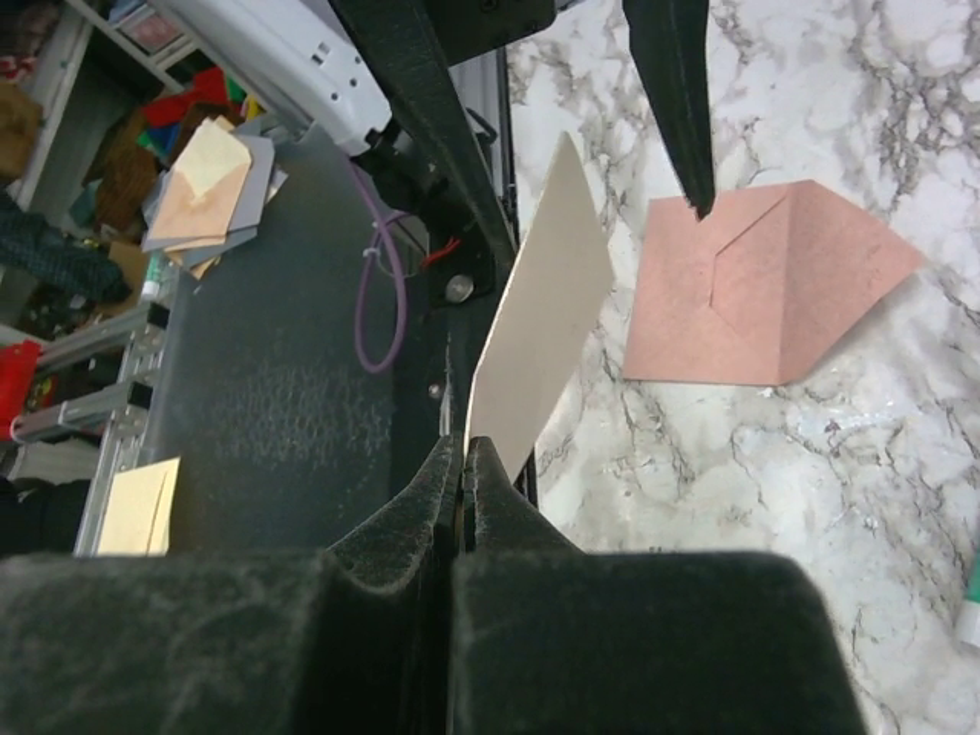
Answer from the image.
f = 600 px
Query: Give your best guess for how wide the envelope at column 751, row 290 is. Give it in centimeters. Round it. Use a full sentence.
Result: The envelope at column 751, row 290 has a width of 18 centimeters.
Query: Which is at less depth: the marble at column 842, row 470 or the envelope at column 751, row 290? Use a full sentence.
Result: In this photo, of the marble at column 842, row 470 and the envelope at column 751, row 290, the one closer to the camera is the marble.
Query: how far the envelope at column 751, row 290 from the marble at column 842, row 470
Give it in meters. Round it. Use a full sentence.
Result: Going straight from the envelope at column 751, row 290 to the marble at column 842, row 470 covers 0.14 meters.
